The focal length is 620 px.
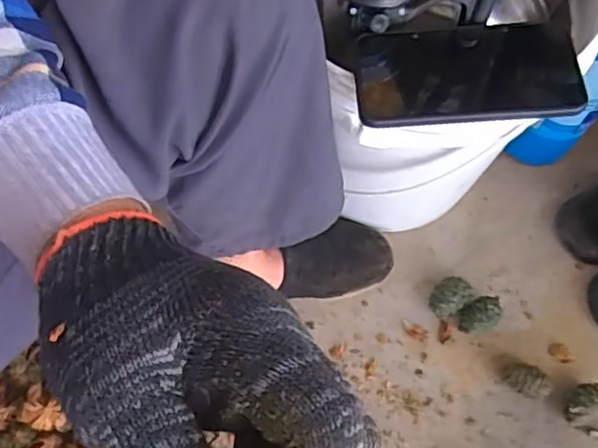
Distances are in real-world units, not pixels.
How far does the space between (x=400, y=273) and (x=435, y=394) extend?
5.78 inches

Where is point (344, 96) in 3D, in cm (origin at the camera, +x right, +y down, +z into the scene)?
(3.5, -10.0, 49.1)

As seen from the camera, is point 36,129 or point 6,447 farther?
point 6,447

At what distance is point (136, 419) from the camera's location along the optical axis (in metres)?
0.188

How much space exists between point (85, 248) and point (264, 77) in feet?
0.564

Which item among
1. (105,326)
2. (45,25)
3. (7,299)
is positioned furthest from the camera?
(7,299)

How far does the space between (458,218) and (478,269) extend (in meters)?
0.071

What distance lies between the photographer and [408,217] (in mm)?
745

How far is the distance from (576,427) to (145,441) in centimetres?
66.2

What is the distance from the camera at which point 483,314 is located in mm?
723

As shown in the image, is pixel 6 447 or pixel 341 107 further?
pixel 6 447

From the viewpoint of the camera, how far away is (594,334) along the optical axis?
0.743 metres

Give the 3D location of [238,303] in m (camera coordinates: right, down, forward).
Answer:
(-0.019, 0.025, 0.193)

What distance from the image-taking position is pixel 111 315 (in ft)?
0.657

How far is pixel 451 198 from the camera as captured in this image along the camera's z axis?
2.282ft

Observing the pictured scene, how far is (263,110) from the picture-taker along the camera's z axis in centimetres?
38.1

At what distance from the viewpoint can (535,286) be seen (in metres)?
0.767

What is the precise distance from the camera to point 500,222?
798 mm

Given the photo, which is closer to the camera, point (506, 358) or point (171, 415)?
point (171, 415)

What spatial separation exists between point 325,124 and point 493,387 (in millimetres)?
423

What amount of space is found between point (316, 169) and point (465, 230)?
1.178 feet

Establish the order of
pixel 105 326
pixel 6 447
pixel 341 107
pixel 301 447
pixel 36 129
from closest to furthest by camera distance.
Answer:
pixel 301 447 → pixel 105 326 → pixel 36 129 → pixel 341 107 → pixel 6 447

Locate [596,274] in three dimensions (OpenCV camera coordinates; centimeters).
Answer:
(36.4, 6.2, 77.0)
